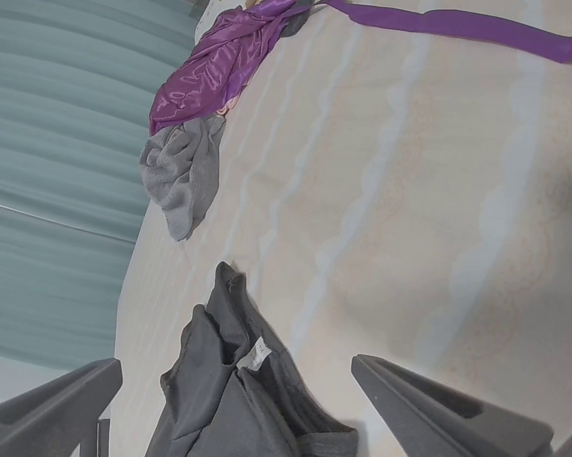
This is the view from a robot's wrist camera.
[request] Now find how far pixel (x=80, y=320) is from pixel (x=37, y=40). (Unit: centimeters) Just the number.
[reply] 210.5
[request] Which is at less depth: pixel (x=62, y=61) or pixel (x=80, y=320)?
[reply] pixel (x=62, y=61)
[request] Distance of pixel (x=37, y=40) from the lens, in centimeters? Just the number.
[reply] 75.4
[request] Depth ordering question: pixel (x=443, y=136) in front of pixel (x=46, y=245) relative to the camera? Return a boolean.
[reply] true
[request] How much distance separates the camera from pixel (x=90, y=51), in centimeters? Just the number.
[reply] 96.5
